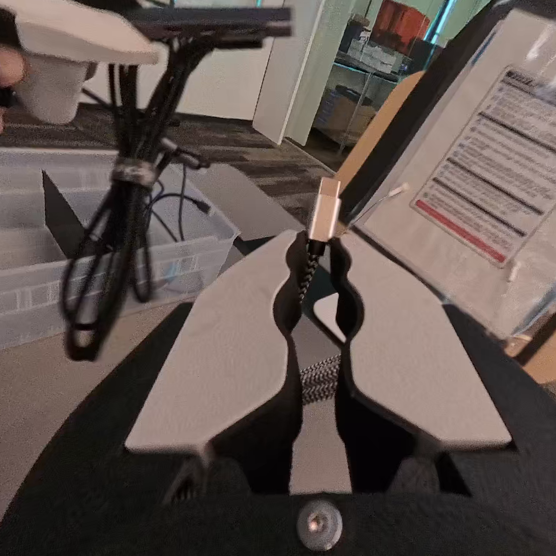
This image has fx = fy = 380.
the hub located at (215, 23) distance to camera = 183 millimeters
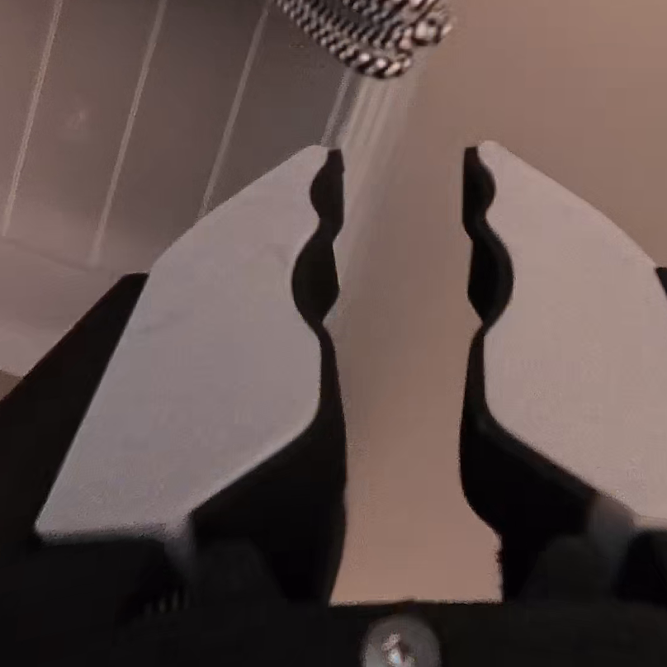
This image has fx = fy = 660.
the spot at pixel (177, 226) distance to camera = 261 millimeters
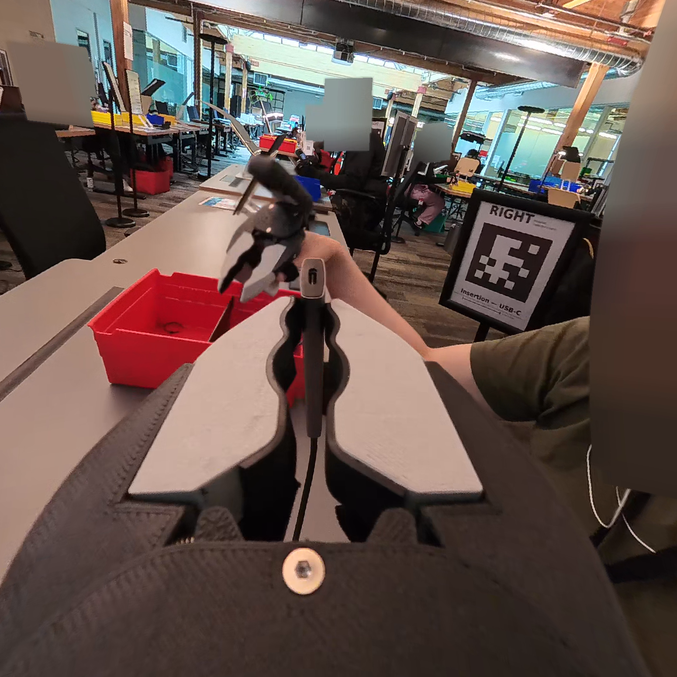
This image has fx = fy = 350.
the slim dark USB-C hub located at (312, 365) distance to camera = 139 millimeters
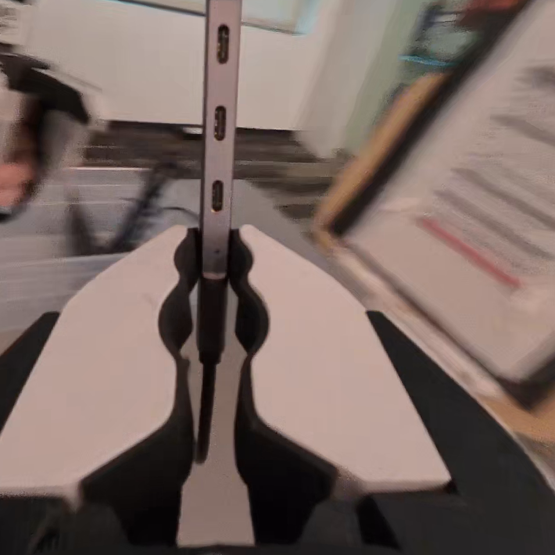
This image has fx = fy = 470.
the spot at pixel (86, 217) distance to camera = 644 millimeters
